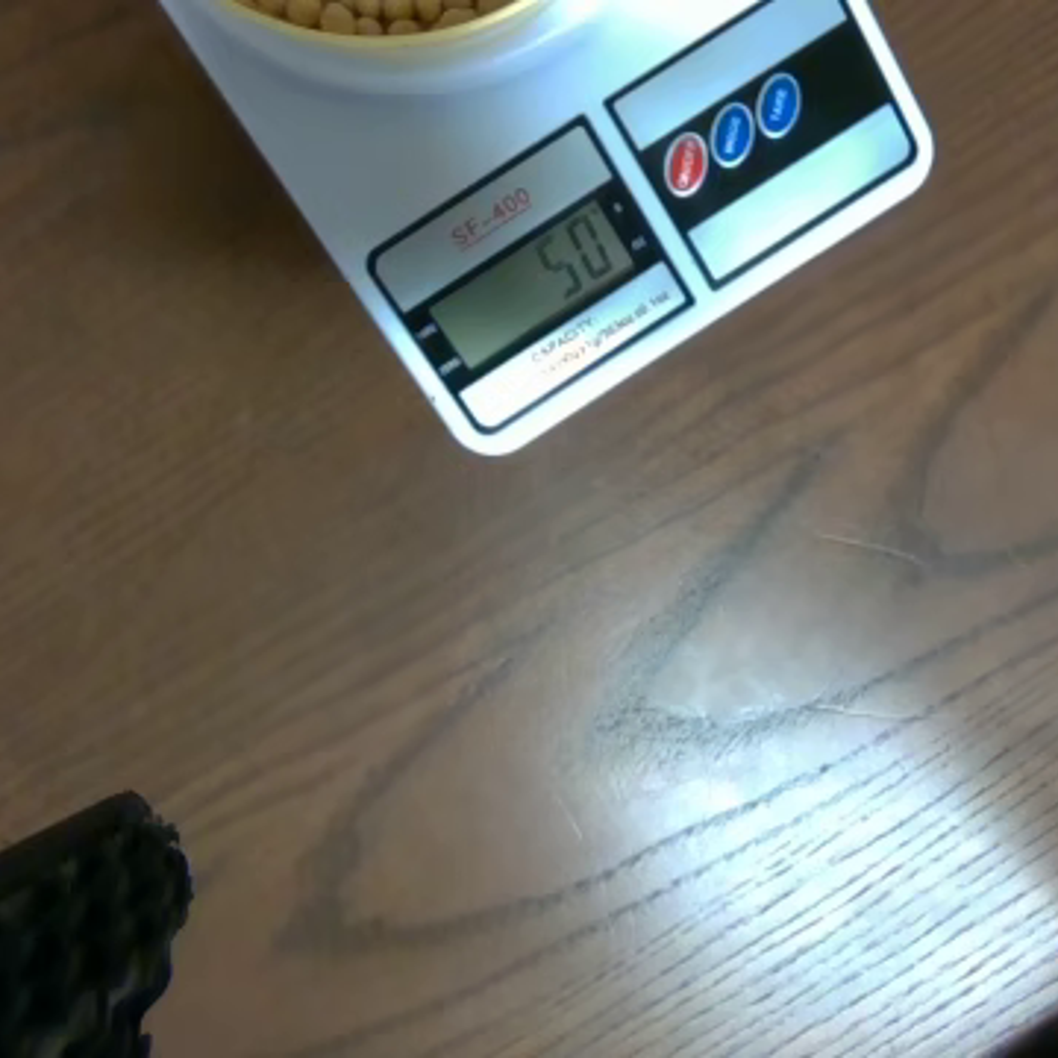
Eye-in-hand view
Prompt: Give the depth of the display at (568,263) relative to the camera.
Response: approximately 24.8 cm

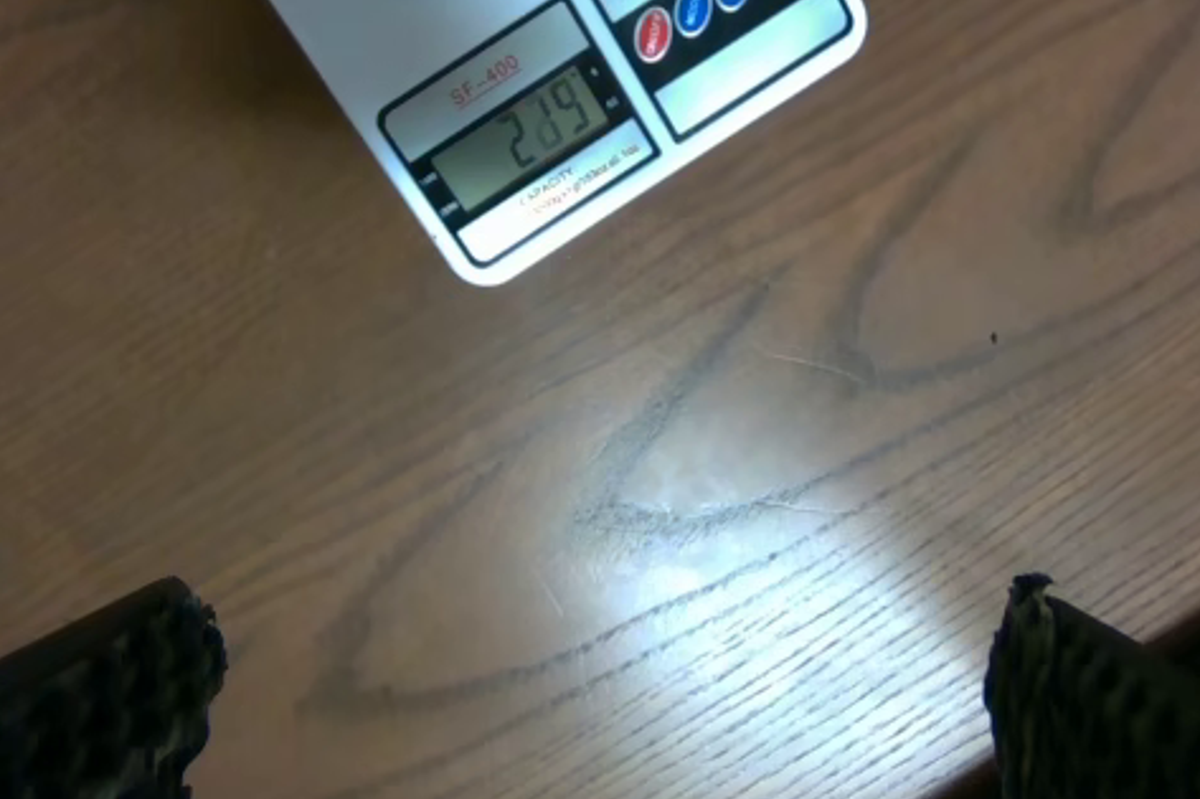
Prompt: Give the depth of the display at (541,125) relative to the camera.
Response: approximately 24.8 cm

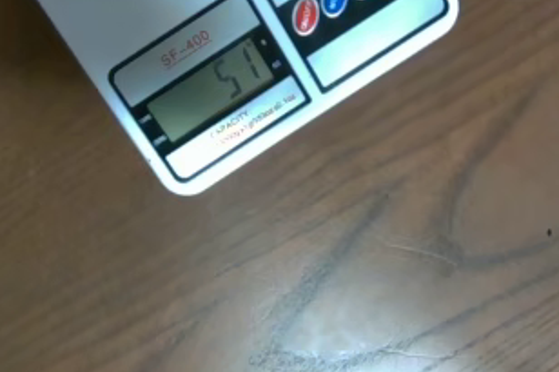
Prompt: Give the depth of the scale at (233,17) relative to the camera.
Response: approximately 24.2 cm

